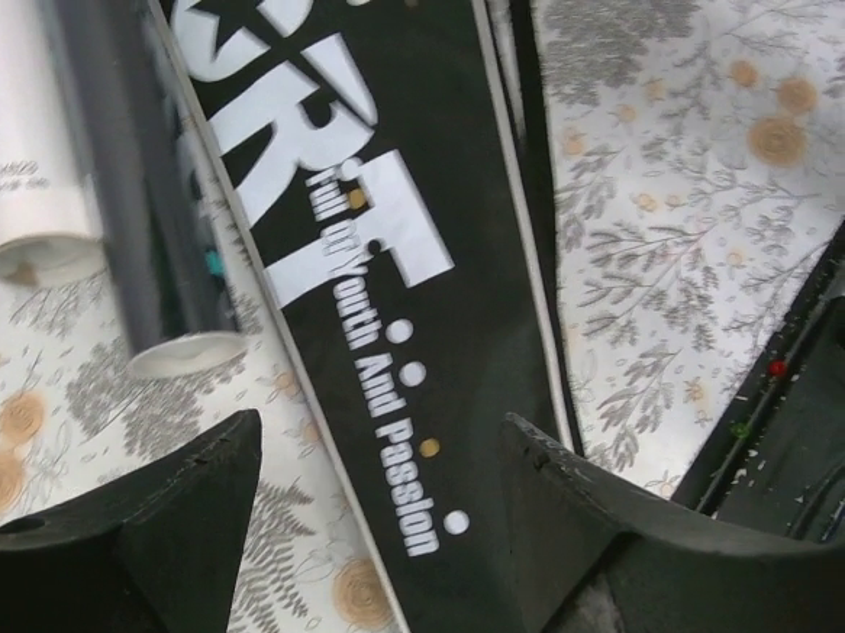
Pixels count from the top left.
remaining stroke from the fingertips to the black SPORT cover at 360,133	0.234 metres
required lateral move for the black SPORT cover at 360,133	left
